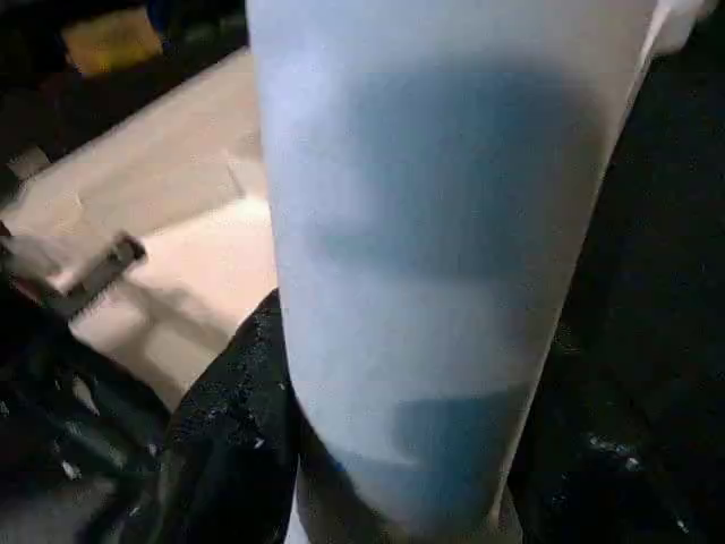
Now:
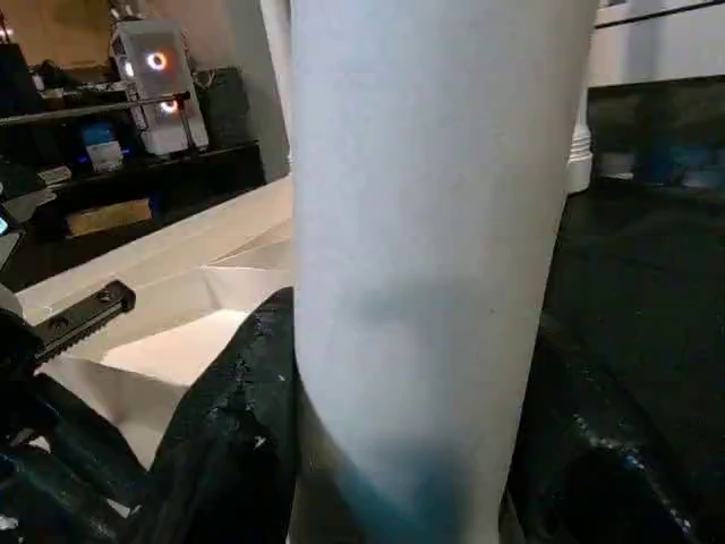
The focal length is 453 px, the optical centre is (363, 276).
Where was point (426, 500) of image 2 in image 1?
out of view
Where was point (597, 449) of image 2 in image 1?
on the gripper
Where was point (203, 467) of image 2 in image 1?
on the gripper
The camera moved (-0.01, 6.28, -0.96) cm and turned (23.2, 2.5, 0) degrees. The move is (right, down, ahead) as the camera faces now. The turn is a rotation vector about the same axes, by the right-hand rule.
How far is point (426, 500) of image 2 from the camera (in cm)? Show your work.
Match in image 1: out of view, so can't triangulate
Depth by eye: about 7.1 cm
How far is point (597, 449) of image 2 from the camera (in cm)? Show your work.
Match in image 1: it moves with the camera, so can't triangulate
Depth by eye: about 6.3 cm
